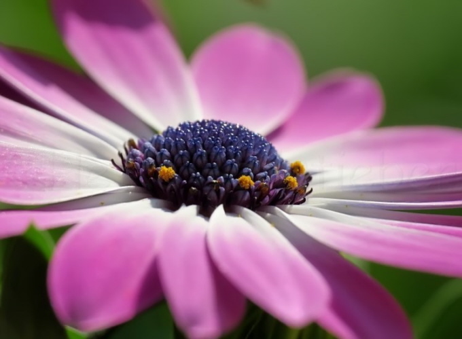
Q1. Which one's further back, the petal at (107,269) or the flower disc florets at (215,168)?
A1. the flower disc florets

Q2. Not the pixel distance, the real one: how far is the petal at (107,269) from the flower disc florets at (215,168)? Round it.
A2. 1 inch

